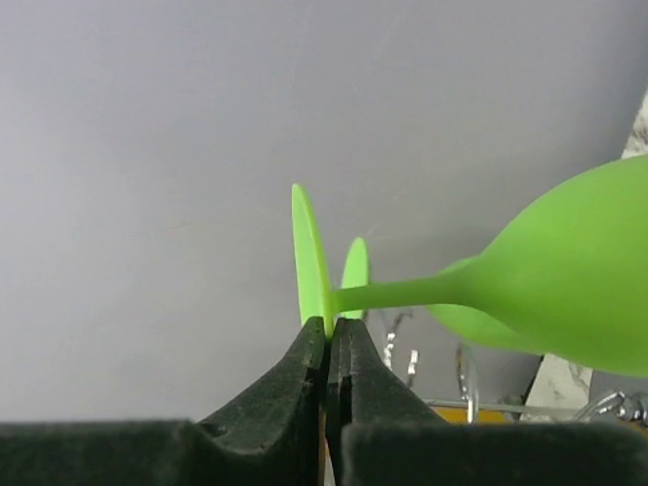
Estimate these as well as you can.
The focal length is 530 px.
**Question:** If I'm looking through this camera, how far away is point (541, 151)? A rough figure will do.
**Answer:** 51 cm

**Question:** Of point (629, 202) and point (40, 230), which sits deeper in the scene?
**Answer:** Point (40, 230)

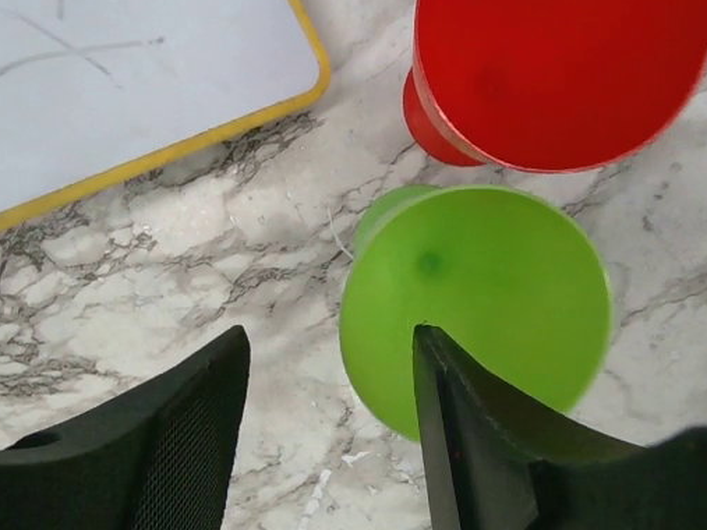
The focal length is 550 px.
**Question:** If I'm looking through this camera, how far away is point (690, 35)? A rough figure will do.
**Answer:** 15 cm

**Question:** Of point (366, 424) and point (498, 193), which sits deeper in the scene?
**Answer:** Point (366, 424)

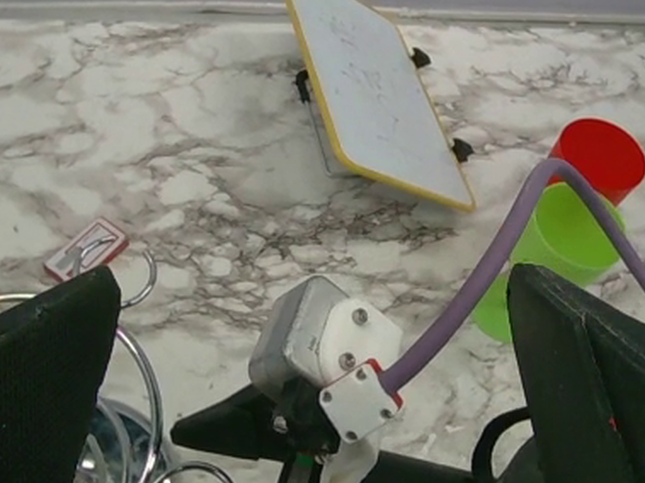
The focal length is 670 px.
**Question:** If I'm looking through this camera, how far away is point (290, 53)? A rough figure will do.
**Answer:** 82 cm

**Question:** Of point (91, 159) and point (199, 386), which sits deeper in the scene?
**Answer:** Point (91, 159)

